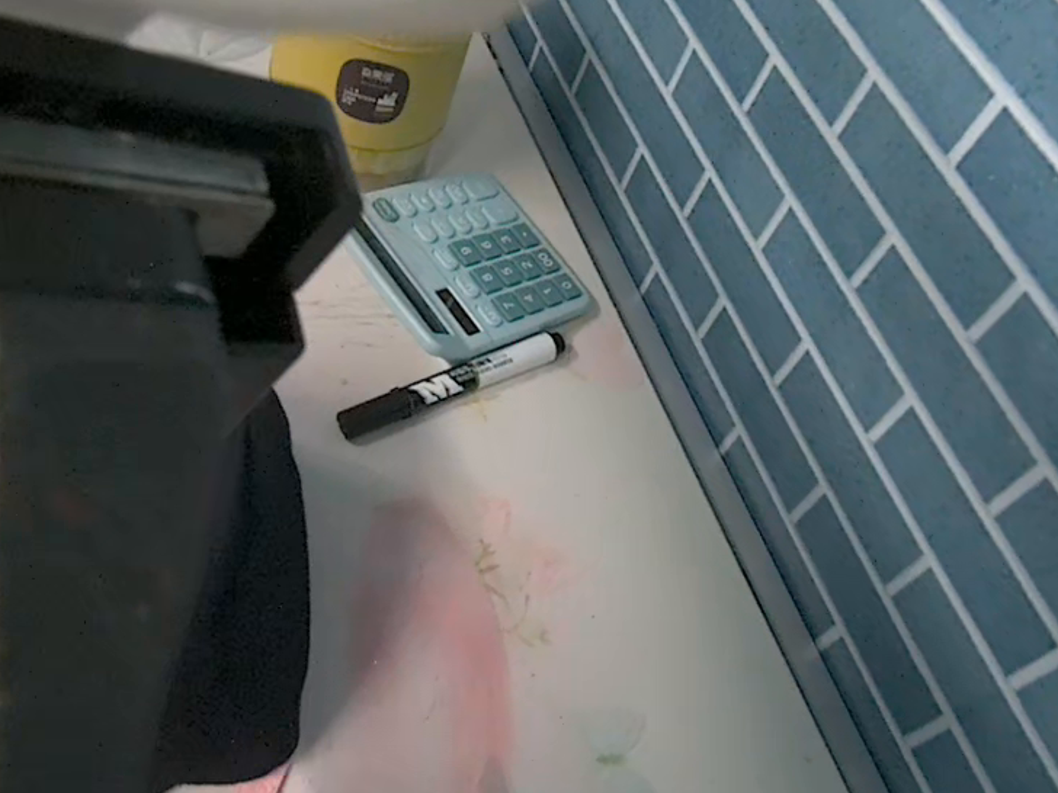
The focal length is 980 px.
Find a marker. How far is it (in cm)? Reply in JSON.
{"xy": [544, 349], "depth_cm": 59.1}
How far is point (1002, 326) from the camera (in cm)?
43.4
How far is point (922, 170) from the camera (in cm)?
46.2
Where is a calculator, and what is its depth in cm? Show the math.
Position in the image: (467, 270)
Opposite edges: (398, 186), (520, 337)
Size in pixels = √((520 - 398)² + (337 - 186)²) = 194 px
True size ≈ 12.1 cm
Depth = focal length × true size / size in pixels = 980 × 12.1 / 194 = 61.1 cm
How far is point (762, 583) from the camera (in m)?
0.572
